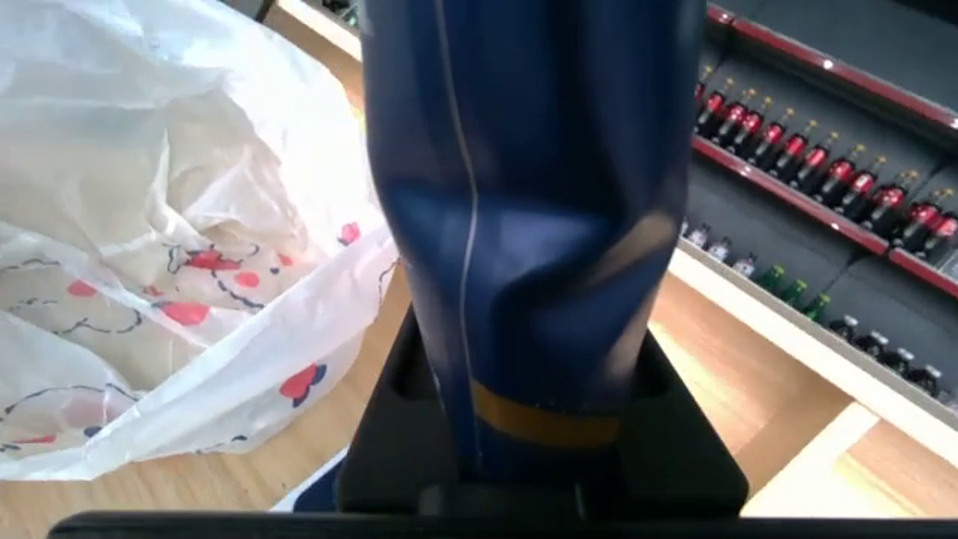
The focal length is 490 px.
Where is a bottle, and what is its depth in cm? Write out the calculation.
Location: (786, 163)
Edge pixels: (778, 177), (811, 120)
Size in the image = sqrt((811 - 778)^2 + (177 - 120)^2) = 66 px
True size ≈ 27.2 cm
Depth = focal length * true size / size in the image = 490 * 27.2 / 66 = 201.9 cm
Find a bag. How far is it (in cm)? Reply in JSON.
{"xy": [198, 252], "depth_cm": 34.7}
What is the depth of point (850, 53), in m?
1.97
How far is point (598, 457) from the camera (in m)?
0.07
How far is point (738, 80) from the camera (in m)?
2.10
